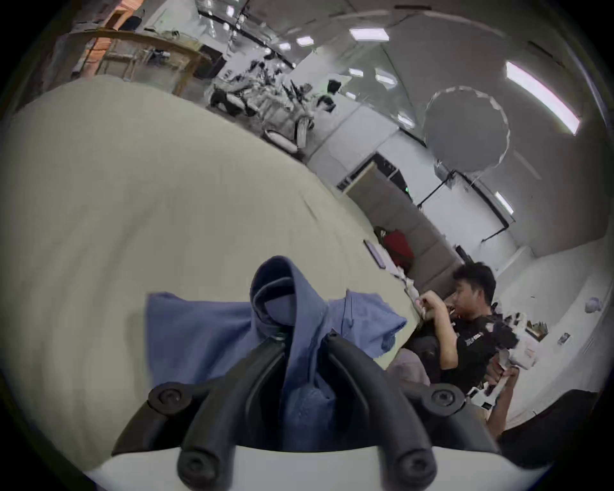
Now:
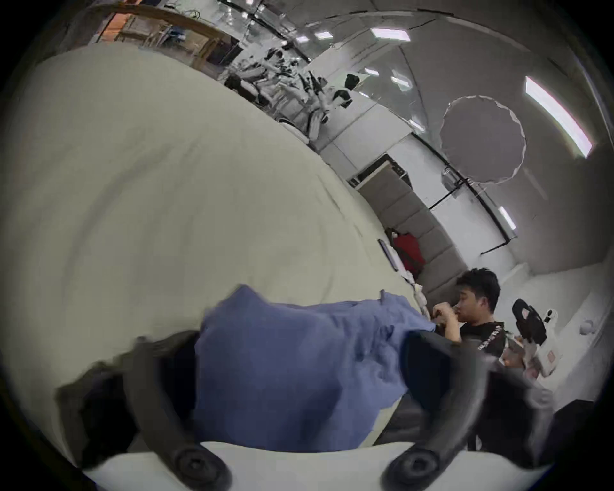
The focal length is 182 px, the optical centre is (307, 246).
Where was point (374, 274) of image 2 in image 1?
[349, 275]
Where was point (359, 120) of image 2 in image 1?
[345, 122]
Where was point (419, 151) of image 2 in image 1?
[409, 145]
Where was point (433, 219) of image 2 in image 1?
[420, 215]
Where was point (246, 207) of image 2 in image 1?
[219, 234]
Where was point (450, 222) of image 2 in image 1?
[447, 213]
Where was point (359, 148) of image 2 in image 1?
[348, 150]
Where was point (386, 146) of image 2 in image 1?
[376, 144]
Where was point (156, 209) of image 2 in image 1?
[154, 245]
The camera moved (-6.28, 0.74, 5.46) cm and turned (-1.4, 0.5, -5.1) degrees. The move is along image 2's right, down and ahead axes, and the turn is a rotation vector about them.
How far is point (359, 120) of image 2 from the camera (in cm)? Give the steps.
Match in image 1: (345, 122)
Lens distortion: too large to triangulate
Depth ≈ 282.8 cm
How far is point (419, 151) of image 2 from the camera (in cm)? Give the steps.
Match in image 1: (409, 145)
Lens distortion: too large to triangulate
Depth ≈ 612.5 cm
